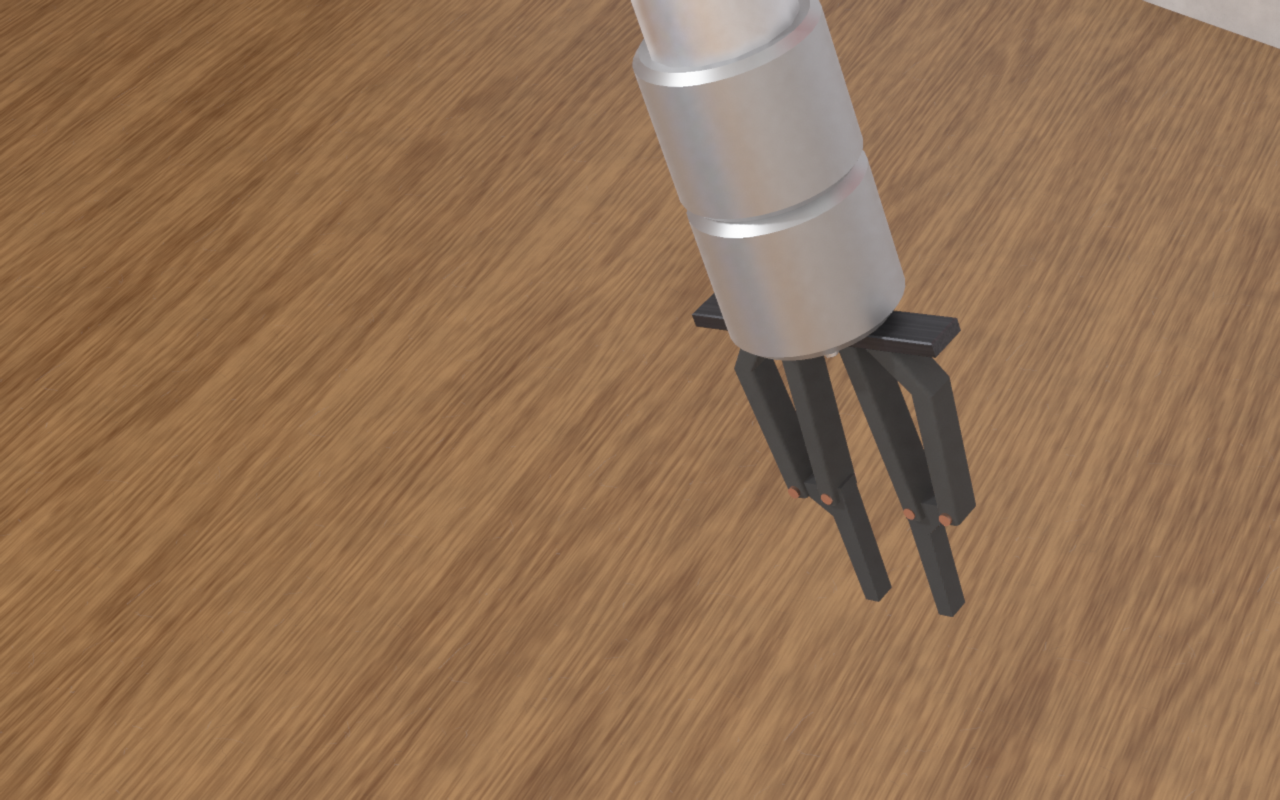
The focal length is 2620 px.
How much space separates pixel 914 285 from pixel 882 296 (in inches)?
75.71

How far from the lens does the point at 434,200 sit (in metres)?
3.027

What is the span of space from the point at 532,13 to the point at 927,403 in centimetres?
267.2

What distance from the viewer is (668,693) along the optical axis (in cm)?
220.0

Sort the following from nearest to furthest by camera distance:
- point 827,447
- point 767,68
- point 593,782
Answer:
point 767,68
point 827,447
point 593,782

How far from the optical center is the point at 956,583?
3.066 ft

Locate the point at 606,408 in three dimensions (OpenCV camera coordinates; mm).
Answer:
(-33, 8, 2602)

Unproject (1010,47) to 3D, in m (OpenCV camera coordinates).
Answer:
(0.463, -0.441, 3.277)

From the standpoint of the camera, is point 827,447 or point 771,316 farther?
point 827,447

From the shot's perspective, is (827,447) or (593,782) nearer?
(827,447)

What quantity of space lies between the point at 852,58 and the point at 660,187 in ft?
1.335

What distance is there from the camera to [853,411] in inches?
100.93

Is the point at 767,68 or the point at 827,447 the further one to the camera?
the point at 827,447

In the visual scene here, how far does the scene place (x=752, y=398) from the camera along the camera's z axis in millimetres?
928

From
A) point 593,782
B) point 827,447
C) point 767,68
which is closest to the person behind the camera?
point 767,68

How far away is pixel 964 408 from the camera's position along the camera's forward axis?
8.378ft

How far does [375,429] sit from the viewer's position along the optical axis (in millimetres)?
2600

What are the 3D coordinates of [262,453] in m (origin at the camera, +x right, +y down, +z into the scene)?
(-0.371, 0.053, 2.577)

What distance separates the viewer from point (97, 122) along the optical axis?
3284 millimetres

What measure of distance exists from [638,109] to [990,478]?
92.8 cm

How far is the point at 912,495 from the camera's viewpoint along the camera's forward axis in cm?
90.5

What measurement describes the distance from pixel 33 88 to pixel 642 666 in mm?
1533

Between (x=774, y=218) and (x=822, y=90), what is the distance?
0.044m
